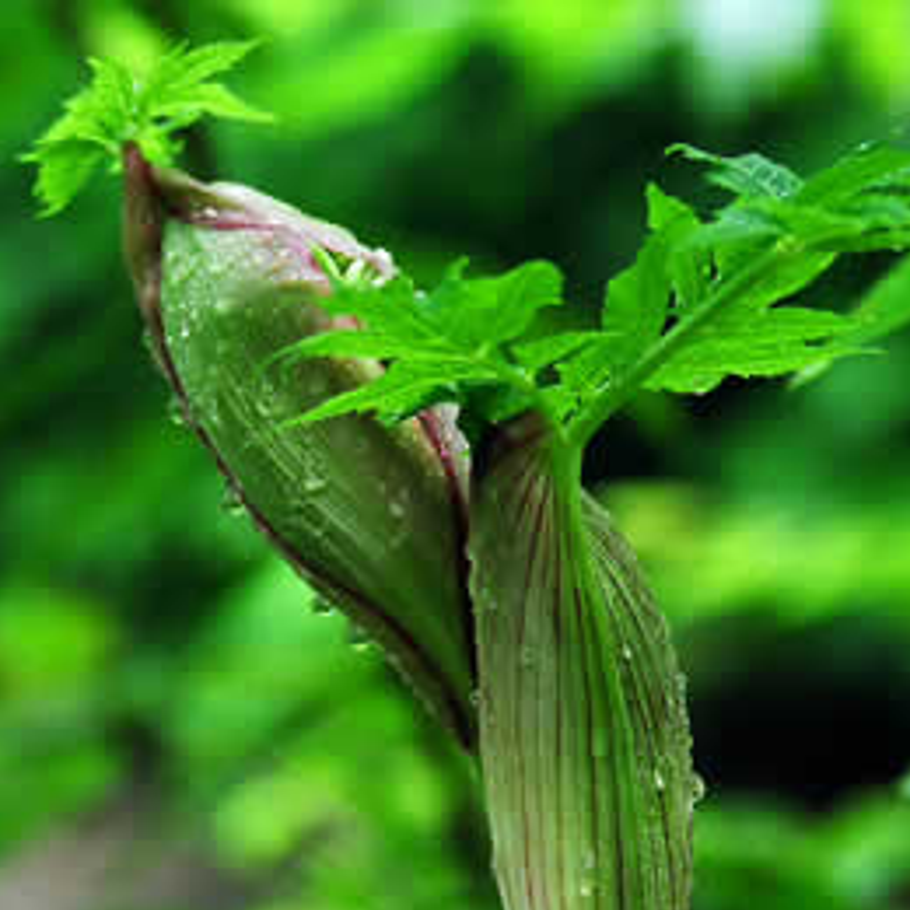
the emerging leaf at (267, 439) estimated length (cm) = 9.1
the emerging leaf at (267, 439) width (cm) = 2.4
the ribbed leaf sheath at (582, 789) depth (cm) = 37.5
